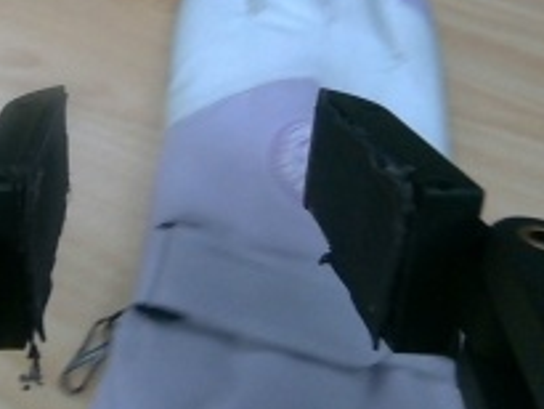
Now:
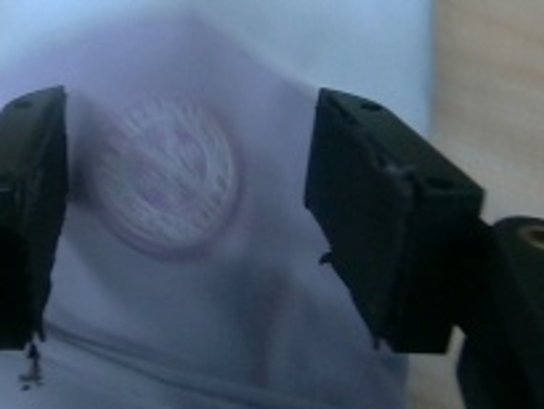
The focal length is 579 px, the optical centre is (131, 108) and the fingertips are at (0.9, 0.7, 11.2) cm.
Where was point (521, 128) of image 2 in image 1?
[500, 155]
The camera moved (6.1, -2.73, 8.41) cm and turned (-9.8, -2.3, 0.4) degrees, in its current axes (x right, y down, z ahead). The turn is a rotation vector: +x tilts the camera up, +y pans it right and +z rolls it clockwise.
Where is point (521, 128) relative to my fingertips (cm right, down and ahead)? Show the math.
In image 1: (500, 155)
Lens distortion: small
Corrected for the turn = (500, 155) rotated by (9.8, 2.3, -0.4) degrees = (534, 53)
Parallax in y = 53 - 128 = -75 px
Pixels from centre = 53 - 108 = -55 px
Depth = (focal length * move down - pixels from centre * move ahead) / parallax = (579 * (-2.73) - (-55) * 8.41) / (-75) = (-1580.67 - (-462.55)) / (-75) = -1118.12 / (-75) = 14.9 cm
Right of the camera = (x - centre x) * depth / focal length = (521 - 131) * 14.9 / 579 = 10.0 cm
Down from the camera = (y - centre y) * depth / focal length = (128 - 108) * 14.9 / 579 = 0.5 cm
Offset = (right, down, depth) - fingertips = (10.0, 0.5, 14.9) - (0.9, 0.7, 11.2) = (9.1, -0.2, 3.7) cm
Would closing now pinch that exact spot? no
